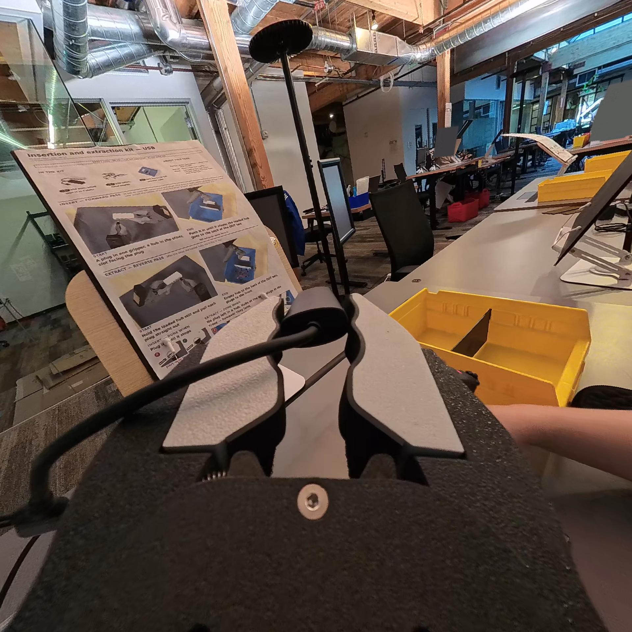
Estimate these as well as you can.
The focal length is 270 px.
Can you see whether the spot at (126, 8) or the spot at (166, 67) is farther from the camera?
The spot at (166, 67)
Compare the depth of the spot at (605, 266) and the spot at (616, 26); which is closer to the camera?
The spot at (605, 266)
how far away is the spot at (126, 8) from the spot at (464, 37)
[m] A rough figure will do.
4.9 metres
What is the distance between the camera and the spot at (563, 156)? [m] A rough figure will do.
1.7 metres
Which one is farther, camera-wise: the spot at (464, 37) or the spot at (3, 549)?
The spot at (464, 37)
Between the spot at (166, 67) and the spot at (563, 156), what's the distance? [m] A rough figure will do.
4.0 metres
distance the spot at (3, 549) and the spot at (605, 266)
[m] A rough figure will do.
1.4 metres
